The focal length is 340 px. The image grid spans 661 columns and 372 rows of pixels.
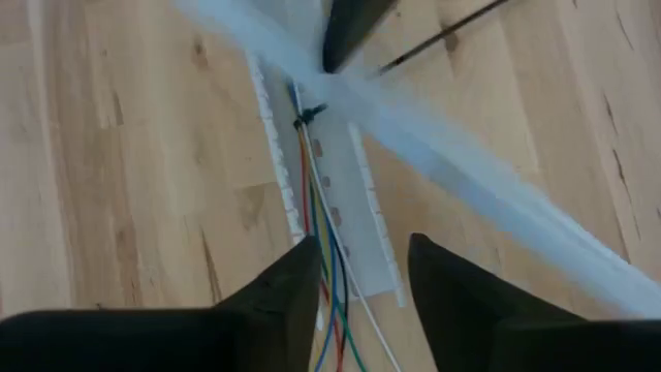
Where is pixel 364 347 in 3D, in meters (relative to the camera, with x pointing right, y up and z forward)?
(0.022, -0.109, 0.226)

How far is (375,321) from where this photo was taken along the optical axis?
22.8cm

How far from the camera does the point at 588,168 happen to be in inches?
9.18

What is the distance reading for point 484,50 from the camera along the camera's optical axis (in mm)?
245

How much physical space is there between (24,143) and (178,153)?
0.120 meters

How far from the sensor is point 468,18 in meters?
0.247

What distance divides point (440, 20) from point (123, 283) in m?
0.301

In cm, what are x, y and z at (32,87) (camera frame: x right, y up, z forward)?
(-23.0, 7.7, 25.4)

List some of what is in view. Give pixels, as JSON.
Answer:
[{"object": "cables", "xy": [331, 260]}, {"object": "small black tie", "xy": [307, 115]}]

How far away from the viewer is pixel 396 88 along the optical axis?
0.244 metres

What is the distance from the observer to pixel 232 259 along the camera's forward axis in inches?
9.28

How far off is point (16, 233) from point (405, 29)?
325 millimetres

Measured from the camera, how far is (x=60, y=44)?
256 mm

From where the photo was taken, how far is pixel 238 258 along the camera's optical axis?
0.236m

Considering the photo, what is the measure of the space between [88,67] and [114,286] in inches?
6.57
